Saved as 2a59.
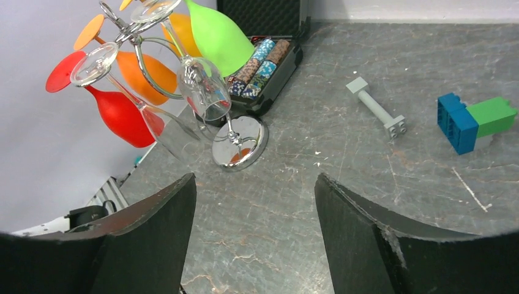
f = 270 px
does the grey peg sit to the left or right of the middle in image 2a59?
right
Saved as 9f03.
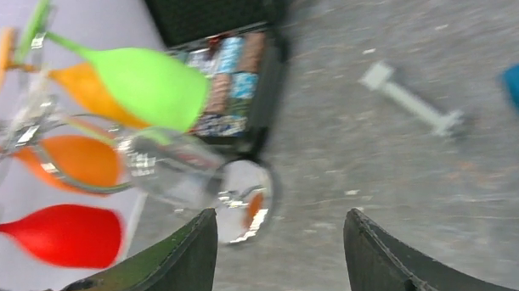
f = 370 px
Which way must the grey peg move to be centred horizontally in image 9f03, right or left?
left
